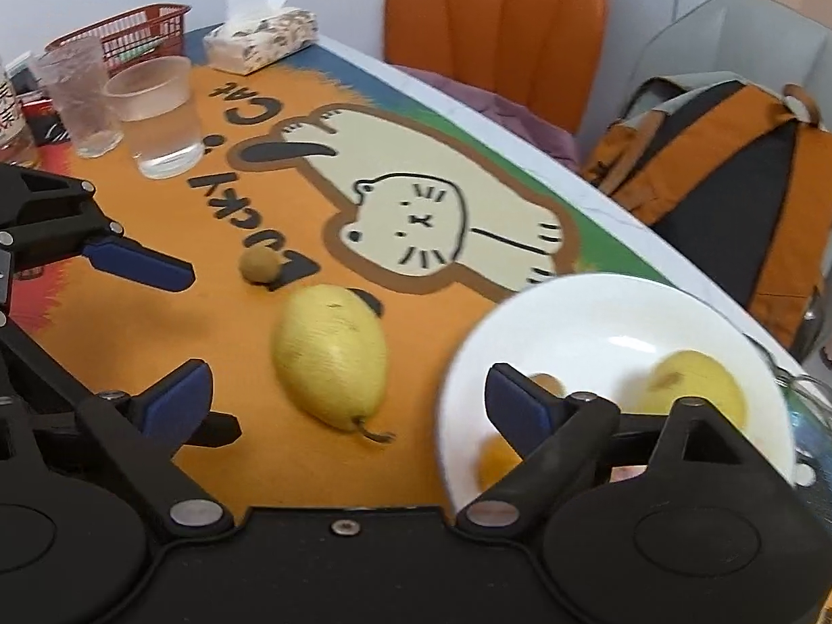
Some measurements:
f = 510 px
- Depth of the loose pear at <332, 355> from the viewer?
(1) 24.4 cm
(2) 7.8 cm
(3) 13.8 cm
- 1
- Quick one: is the loose pear at <332, 355> under 5 cm wide?
(1) Yes
(2) No
- 2
- What distance is the plate at <622, 315> from the camera at?
(1) 27.4 cm
(2) 39.0 cm
(3) 79.1 cm
(4) 55.5 cm
- 1
